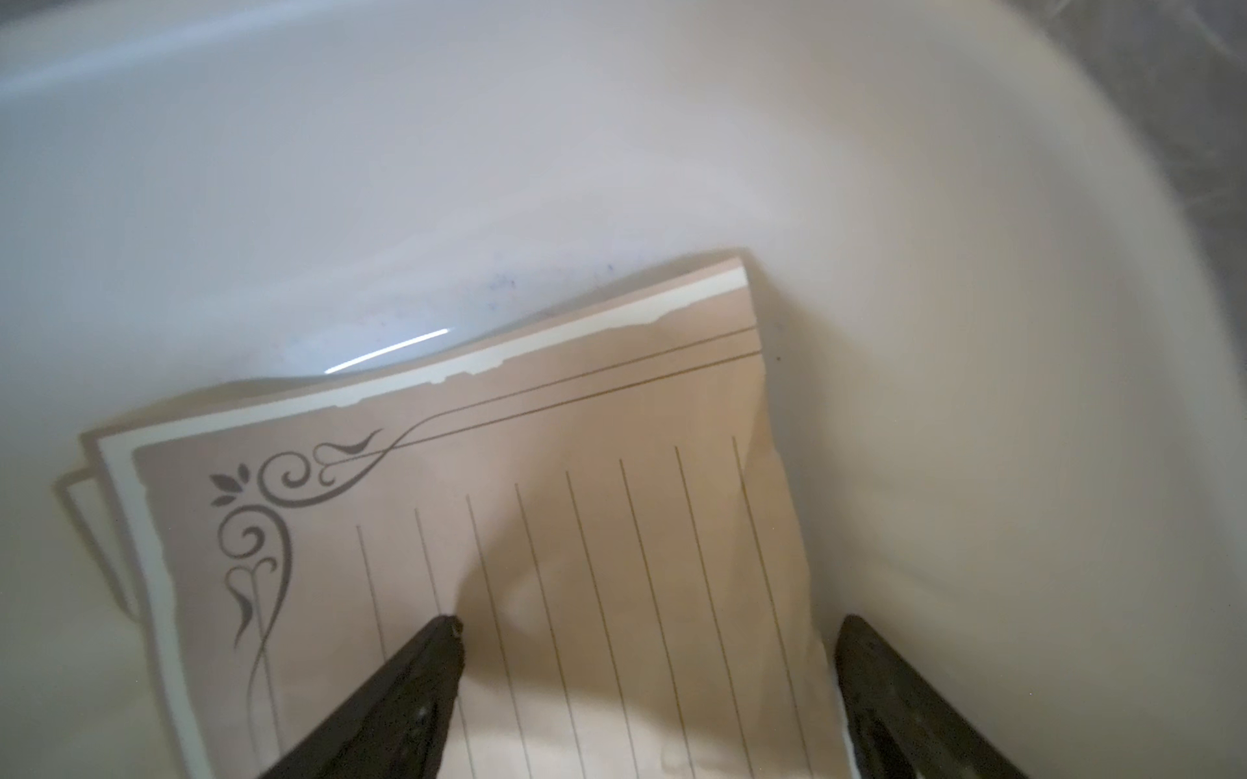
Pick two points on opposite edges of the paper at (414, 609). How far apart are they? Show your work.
Actual span ≈ 15.3 cm
Edges: (156, 672), (794, 517)
Apparent span = √((794 - 156)² + (672 - 517)²) = 657 px
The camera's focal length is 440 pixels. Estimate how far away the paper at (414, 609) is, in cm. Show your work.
Depth = focal length · actual span / apparent span = 440 · 15.3 / 657 = 10.2 cm
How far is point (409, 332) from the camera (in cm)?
10.0
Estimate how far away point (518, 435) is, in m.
0.101
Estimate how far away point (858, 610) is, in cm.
10.6
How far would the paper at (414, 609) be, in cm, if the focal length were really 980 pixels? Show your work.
Depth = focal length · actual span / apparent span = 980 · 15.3 / 657 = 22.8 cm
